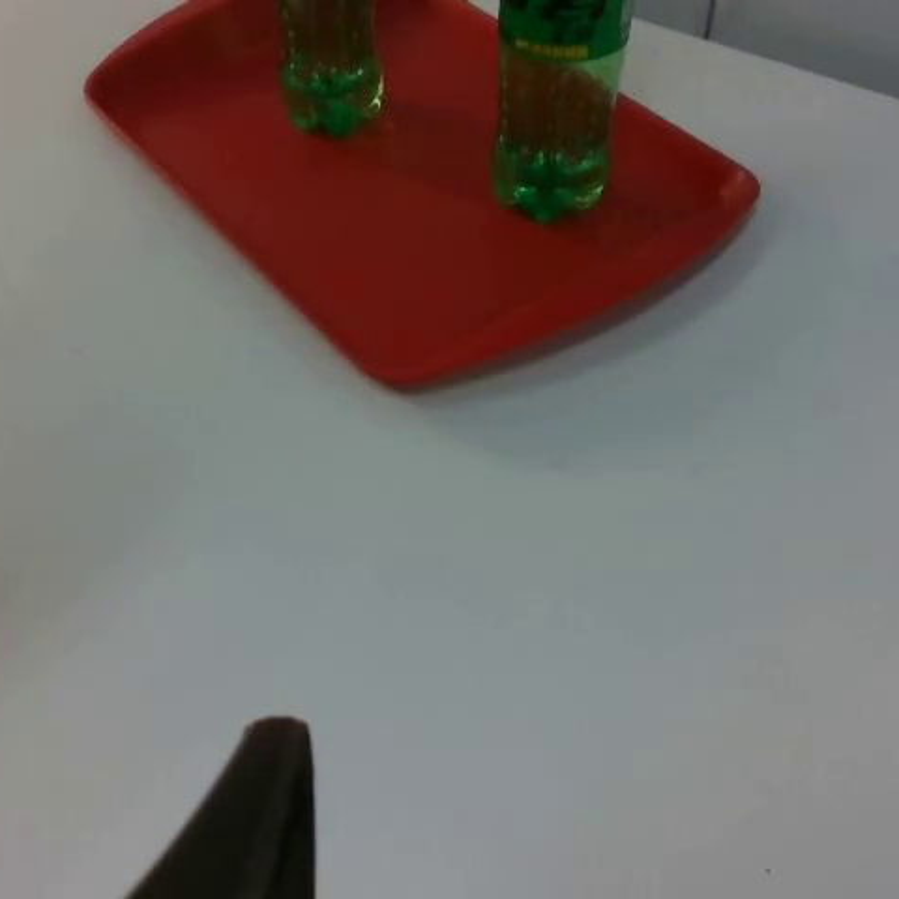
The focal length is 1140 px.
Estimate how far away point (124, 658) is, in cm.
46.0
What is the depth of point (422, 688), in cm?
44.3
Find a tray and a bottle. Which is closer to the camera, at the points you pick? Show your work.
Tray: at (377, 229), depth ≈ 63.2 cm
Bottle: at (560, 45), depth ≈ 55.2 cm
Depths: 55.2 < 63.2
Closer to the camera: bottle
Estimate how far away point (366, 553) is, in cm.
48.9
